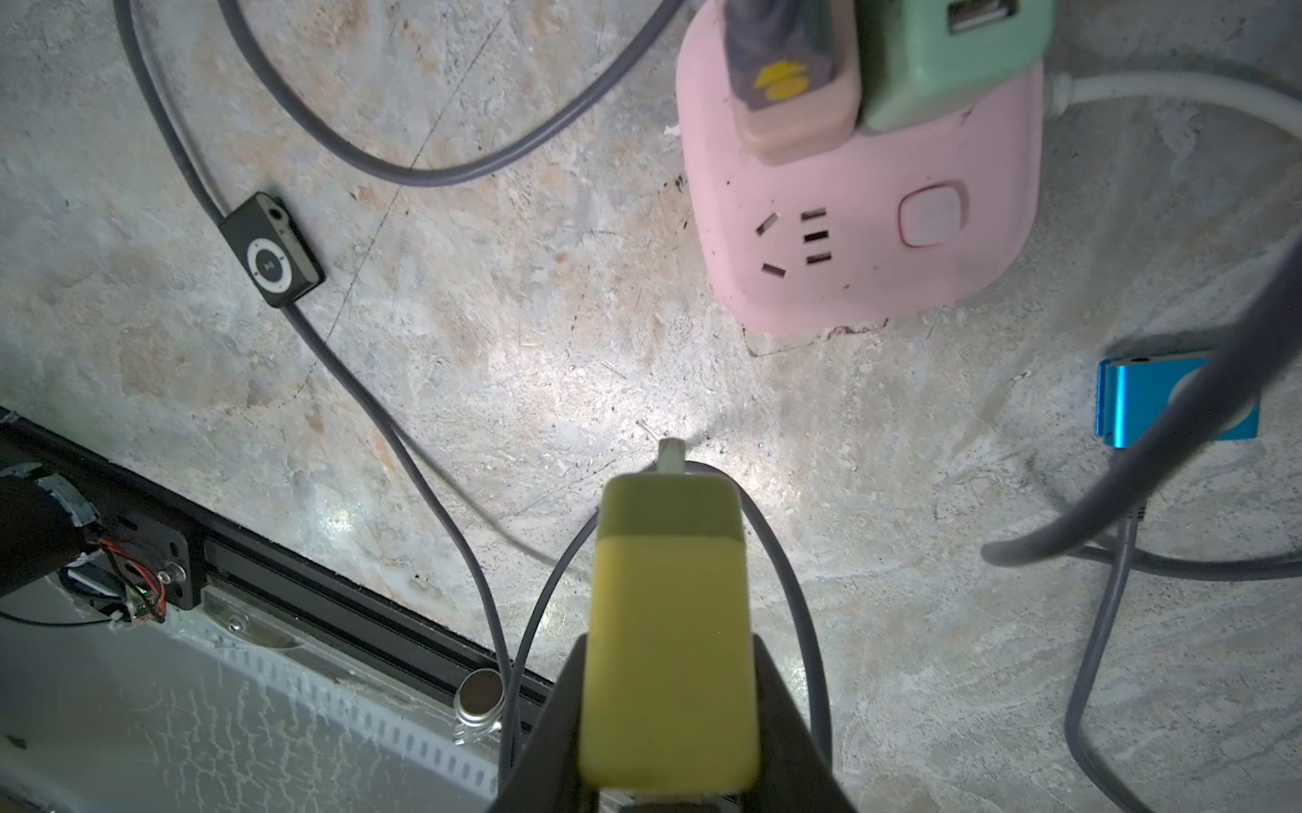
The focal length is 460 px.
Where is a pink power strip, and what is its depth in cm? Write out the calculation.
Pixel: (875, 230)
Endpoints: (684, 155), (1031, 224)
Size in the image = sqrt((1031 - 684)**2 + (224 - 155)**2) = 354 px
Actual size ~ 10.4 cm
Depth = focal length * actual size / size in the image = 460 * 10.4 / 354 = 13.5 cm
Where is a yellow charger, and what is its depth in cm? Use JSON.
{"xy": [666, 721], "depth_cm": 6.3}
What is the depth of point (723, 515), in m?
0.079
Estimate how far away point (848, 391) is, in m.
0.188
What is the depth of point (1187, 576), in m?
0.180
